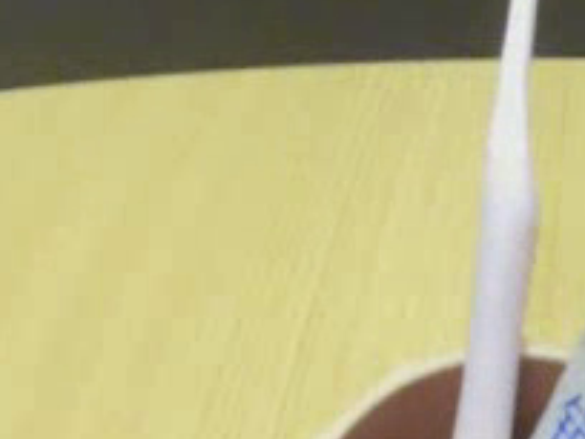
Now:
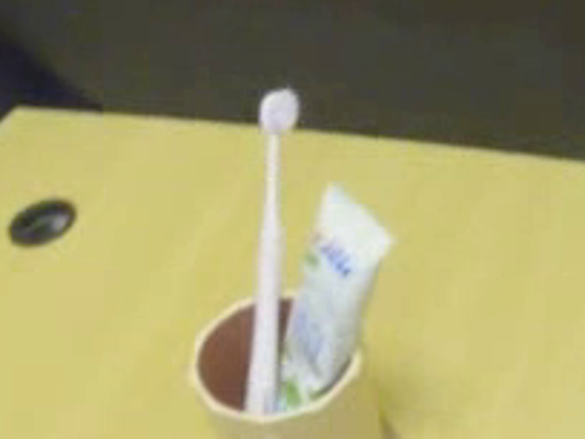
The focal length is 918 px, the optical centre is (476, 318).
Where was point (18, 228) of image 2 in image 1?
out of view
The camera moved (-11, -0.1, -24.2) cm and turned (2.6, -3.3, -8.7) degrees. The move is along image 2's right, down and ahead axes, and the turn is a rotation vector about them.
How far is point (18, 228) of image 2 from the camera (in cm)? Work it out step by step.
Same point in image 1: out of view, so can't triangulate
Depth by eye ≈ 63.4 cm
